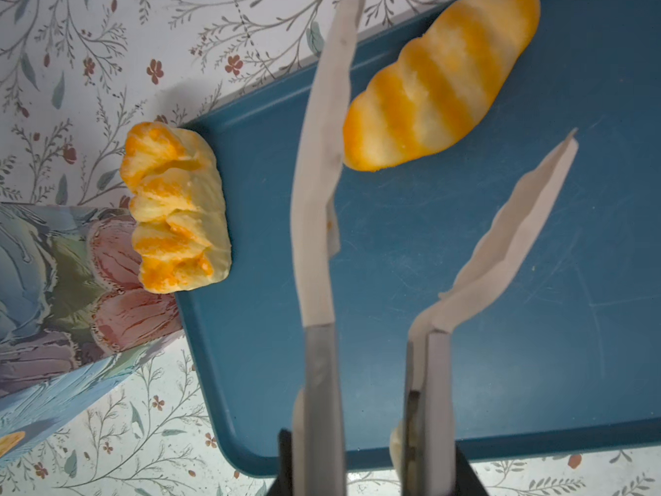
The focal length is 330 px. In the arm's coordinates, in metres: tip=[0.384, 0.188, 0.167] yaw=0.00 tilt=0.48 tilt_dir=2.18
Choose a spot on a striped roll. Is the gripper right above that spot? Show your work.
Striped roll: pixel (442, 77)
Where the gripper would land: (375, 461)
Error right in the image ≈ 0.008 m
Error up in the image ≈ 0.141 m
Image right, in the arm's axes = (cos(yaw), sin(yaw)) = (cos(0.00), sin(0.00)) = (1.000, 0.000)
Image up, in the arm's axes = (-sin(yaw), cos(yaw)) = (0.000, 1.000)
Move = error right × image right + error up × image up = 0.008 × (1.000, 0.000) + 0.141 × (0.000, 1.000) = (0.008, 0.141) m
Goal = tip + move = (0.384, 0.188) + (0.008, 0.141) = (0.392, 0.329) m
Distance to move = √(0.008² + 0.141²) = 0.141 m
Lined up (within 0.02 m)? 0.141 ≥ 0.02, so no
